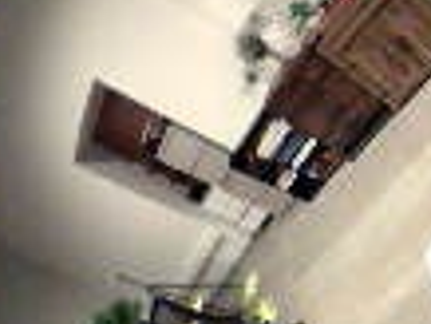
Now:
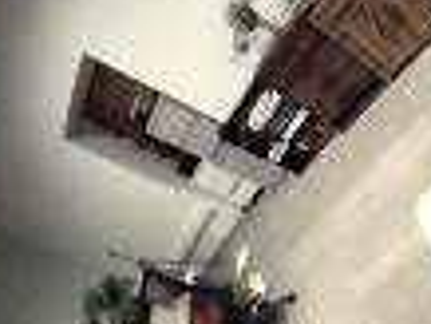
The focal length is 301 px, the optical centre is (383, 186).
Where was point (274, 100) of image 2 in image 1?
[283, 130]
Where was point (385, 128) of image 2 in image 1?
[393, 157]
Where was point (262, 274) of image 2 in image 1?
[271, 302]
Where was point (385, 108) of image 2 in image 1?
[393, 137]
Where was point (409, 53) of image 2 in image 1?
[416, 82]
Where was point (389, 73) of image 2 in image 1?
[396, 102]
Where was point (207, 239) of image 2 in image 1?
[216, 264]
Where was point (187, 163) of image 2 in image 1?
[197, 190]
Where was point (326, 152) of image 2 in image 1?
[334, 180]
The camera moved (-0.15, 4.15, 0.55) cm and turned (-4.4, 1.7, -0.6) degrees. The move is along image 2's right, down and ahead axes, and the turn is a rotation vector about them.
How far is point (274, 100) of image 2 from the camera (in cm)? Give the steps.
Match in image 1: (283, 130)
Lens distortion: too large to triangulate
Depth ≈ 228.0 cm
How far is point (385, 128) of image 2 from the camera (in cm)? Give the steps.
Match in image 1: (393, 157)
Lens distortion: small
Corrected for the turn = (393, 157) rotated by (4.4, -1.7, 0.6) degrees = (385, 134)
Disparity in y = 134 - 128 = 6 px, too small to triangulate
Depth ≈ 212.9 cm
